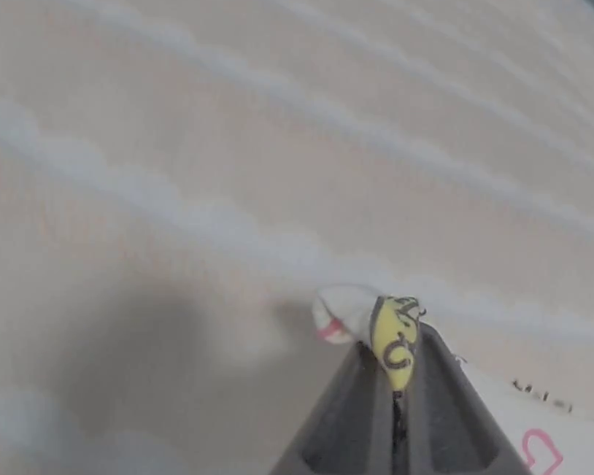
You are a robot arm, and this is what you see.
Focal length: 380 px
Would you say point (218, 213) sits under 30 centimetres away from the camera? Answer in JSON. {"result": true}
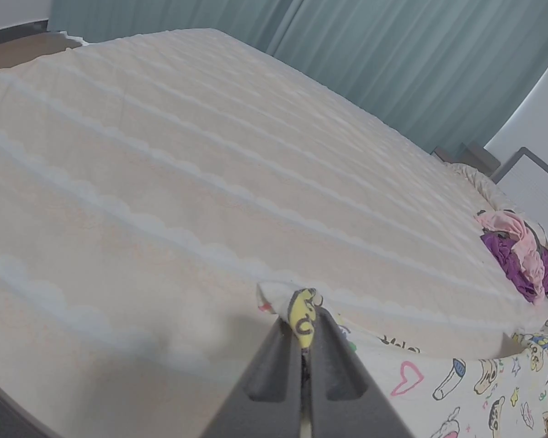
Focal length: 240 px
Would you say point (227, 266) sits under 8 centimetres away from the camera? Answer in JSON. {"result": false}
